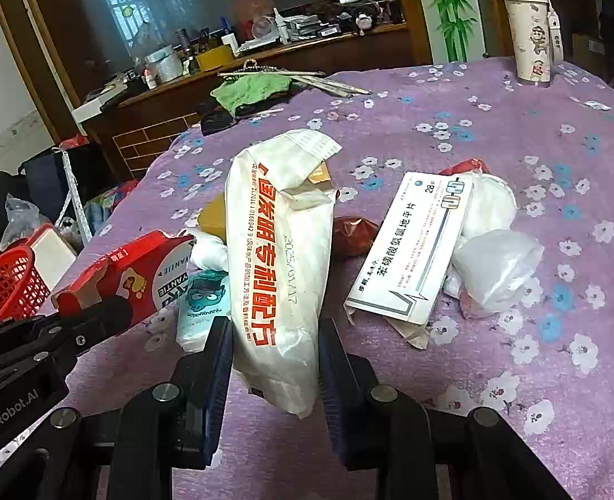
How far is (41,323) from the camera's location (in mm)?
135

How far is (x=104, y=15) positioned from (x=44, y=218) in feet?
2.73

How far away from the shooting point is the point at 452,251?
7.23 inches

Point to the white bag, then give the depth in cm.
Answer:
(284, 254), 12.7 cm

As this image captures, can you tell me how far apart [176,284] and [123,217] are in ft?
0.97

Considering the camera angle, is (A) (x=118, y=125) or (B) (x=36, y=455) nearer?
(B) (x=36, y=455)

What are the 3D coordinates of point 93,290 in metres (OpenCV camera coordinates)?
(-0.110, 0.022, 0.153)

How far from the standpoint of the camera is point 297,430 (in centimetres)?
17.5

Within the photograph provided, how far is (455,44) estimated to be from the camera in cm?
84.3

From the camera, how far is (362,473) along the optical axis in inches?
5.83

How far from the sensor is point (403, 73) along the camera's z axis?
640mm

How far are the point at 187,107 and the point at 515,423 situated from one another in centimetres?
106.4

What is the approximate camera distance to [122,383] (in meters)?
0.22

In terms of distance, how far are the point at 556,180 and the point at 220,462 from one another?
0.37 metres

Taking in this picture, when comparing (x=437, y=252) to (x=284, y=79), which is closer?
(x=437, y=252)

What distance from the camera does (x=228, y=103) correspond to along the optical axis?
616 millimetres

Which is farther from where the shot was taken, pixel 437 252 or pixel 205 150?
pixel 205 150

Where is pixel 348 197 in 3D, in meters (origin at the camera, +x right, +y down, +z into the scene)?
(0.041, -0.052, 0.340)
